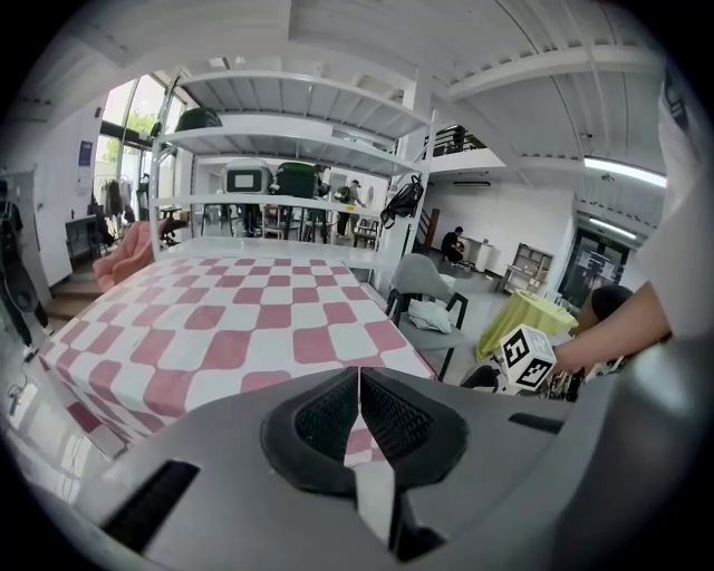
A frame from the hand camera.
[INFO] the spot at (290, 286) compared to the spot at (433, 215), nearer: The spot at (290, 286).
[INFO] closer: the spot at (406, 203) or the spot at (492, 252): The spot at (406, 203).
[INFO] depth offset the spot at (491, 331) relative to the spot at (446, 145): -104 inches.
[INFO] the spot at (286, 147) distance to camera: 41 inches.
